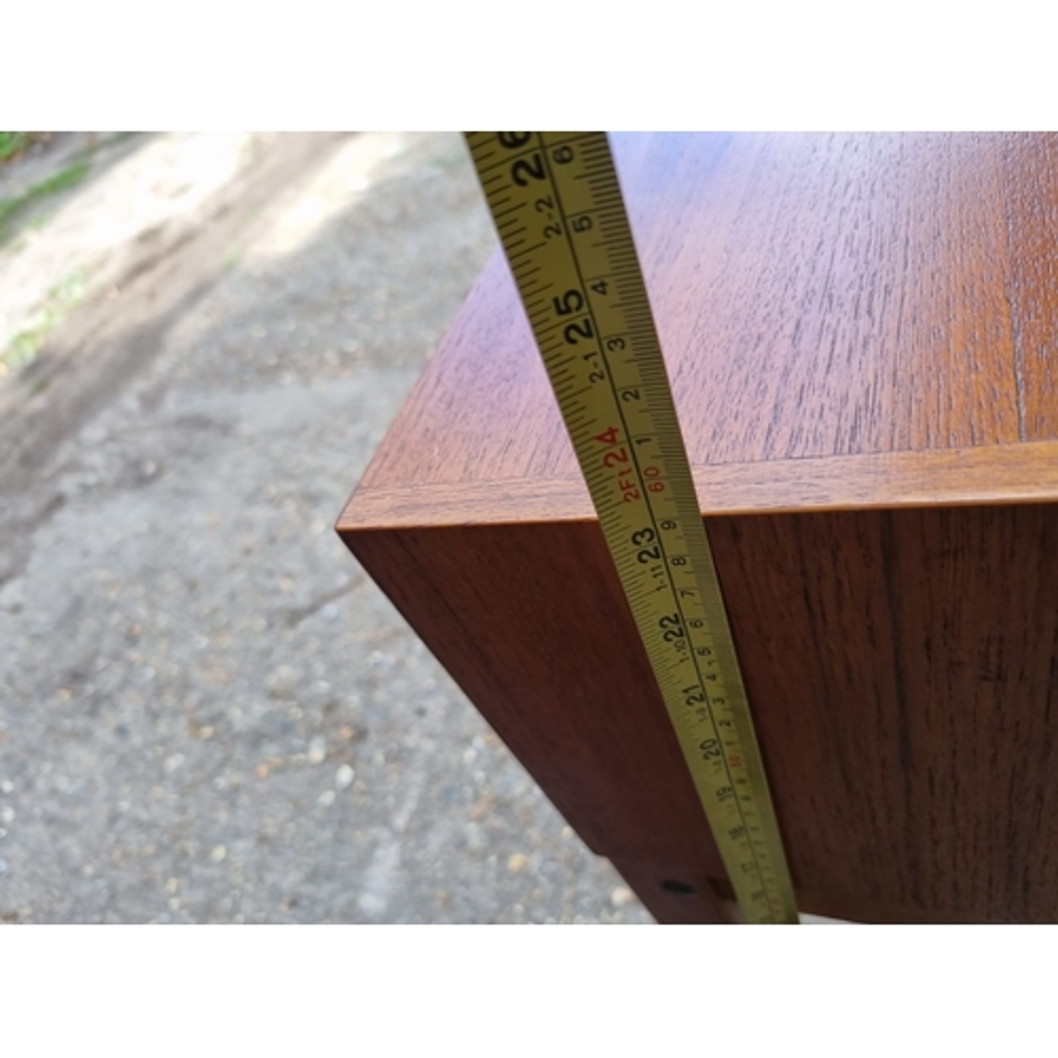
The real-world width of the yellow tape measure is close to 2 cm.
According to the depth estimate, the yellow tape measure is 30 cm from the camera.
